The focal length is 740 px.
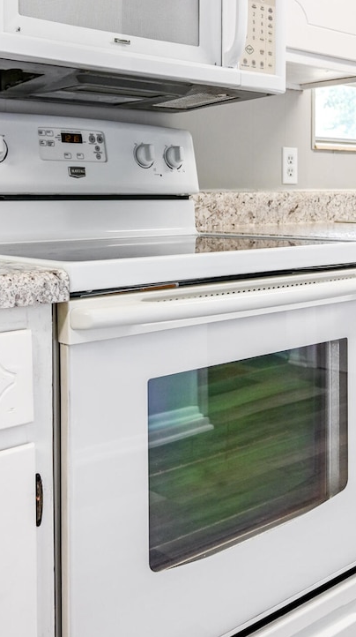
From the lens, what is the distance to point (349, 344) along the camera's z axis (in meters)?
1.41

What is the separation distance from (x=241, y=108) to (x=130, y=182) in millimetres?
593

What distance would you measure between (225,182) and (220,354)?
1.02m

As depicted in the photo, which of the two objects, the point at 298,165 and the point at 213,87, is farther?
the point at 298,165

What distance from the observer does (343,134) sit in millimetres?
2666

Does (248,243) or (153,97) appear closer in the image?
(248,243)

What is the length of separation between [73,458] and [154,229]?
873mm

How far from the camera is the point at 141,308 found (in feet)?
3.19

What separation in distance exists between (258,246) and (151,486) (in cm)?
46

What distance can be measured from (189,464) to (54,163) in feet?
2.37

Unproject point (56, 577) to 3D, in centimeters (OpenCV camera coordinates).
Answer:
(-16, 34, 98)

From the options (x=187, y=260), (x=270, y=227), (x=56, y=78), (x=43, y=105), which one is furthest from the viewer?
(x=270, y=227)

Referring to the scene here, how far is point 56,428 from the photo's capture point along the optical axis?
3.18 ft

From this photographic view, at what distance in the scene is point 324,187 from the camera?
2442 mm

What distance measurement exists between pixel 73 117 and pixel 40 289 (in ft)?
2.63

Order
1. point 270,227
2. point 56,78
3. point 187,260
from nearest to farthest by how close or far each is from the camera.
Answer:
1. point 187,260
2. point 56,78
3. point 270,227

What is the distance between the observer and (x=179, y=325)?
3.47ft

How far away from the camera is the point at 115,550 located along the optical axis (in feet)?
3.33

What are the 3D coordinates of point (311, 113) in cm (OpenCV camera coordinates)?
(42, -65, 235)

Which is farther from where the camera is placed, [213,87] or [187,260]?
[213,87]

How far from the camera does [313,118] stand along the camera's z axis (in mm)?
2358

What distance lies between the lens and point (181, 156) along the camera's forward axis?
1770mm

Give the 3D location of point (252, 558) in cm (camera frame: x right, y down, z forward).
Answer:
(12, 39, 122)
